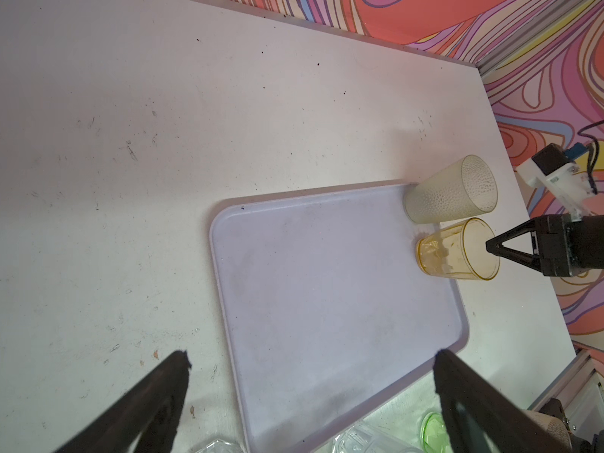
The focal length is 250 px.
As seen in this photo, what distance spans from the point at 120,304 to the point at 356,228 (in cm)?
29.3

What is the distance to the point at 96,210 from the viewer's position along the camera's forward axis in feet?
0.841

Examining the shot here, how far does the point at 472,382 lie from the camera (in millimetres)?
71

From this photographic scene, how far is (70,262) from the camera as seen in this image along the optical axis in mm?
241

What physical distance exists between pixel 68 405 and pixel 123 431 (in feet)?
0.767

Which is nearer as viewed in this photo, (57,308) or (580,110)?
(57,308)

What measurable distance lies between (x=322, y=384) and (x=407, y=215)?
277 millimetres

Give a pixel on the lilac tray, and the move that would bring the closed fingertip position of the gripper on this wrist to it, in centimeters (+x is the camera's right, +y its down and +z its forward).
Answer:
(319, 293), offset (2.1, 3.2, 23.7)

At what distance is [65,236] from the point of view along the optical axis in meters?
0.243

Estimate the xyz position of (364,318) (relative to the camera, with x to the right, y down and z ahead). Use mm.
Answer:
(89, 119, 353)

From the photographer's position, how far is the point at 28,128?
24.8 cm

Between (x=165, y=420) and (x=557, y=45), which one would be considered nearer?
(x=165, y=420)

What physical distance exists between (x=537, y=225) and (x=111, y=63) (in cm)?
53.1

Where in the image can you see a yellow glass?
(441, 255)

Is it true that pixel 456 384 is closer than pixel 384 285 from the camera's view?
Yes

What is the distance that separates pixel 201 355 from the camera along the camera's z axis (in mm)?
267

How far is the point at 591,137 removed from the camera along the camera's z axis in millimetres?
531

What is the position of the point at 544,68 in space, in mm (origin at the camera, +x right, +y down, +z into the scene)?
(588, -357, 583)

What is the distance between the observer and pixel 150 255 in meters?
0.267
